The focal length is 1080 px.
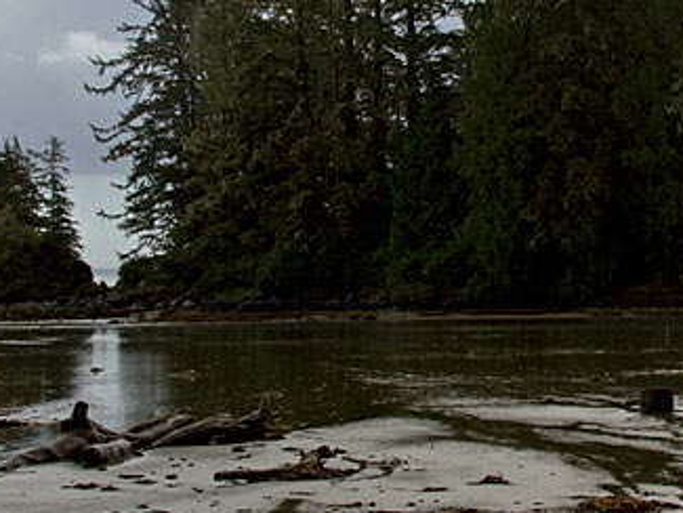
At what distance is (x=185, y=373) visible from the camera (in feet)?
59.6

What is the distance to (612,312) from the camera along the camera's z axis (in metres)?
36.8

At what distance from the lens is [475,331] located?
95.5ft

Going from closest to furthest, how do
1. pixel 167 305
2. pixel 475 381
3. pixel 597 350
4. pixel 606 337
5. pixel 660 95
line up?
pixel 475 381
pixel 597 350
pixel 606 337
pixel 660 95
pixel 167 305

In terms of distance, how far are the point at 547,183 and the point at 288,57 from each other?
1385 centimetres

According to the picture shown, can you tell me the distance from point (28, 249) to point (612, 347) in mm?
39745

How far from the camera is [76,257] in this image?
191ft

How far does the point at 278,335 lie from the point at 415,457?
2071 cm

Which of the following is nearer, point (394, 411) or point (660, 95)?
point (394, 411)

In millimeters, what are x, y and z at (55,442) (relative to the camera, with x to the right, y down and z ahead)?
(-2308, 1516, 9344)

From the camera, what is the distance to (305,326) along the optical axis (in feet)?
113

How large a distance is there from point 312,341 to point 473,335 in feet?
13.4

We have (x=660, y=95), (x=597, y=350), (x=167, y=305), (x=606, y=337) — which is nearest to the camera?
(x=597, y=350)

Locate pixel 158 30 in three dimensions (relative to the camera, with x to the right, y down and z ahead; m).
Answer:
(-9.73, -12.22, 59.98)

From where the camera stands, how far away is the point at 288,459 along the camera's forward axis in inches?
355

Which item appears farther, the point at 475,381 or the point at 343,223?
the point at 343,223

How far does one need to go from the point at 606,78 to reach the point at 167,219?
77.6 feet

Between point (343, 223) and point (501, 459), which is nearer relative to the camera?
point (501, 459)

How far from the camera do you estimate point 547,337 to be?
82.2ft

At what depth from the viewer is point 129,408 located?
44.5ft

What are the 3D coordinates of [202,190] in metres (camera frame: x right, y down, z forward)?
(-6.36, -3.12, 51.87)

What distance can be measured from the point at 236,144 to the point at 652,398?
37530 millimetres

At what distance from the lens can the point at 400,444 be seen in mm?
9749
